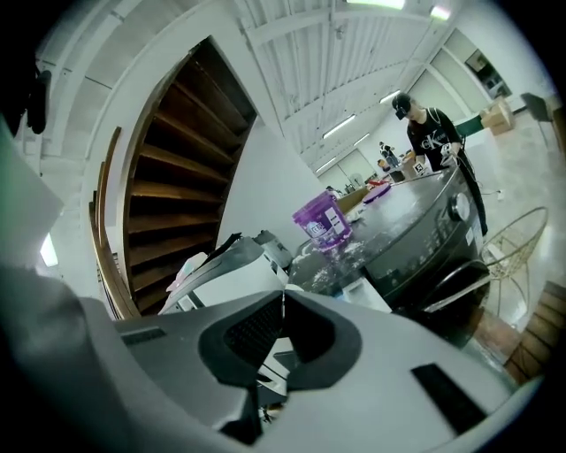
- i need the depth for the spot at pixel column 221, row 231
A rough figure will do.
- 6 feet
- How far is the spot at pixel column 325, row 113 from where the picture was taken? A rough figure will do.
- 8 feet
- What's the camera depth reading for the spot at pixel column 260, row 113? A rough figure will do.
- 5 feet
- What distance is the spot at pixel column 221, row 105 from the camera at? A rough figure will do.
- 3 feet
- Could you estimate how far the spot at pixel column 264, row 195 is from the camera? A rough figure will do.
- 6 feet
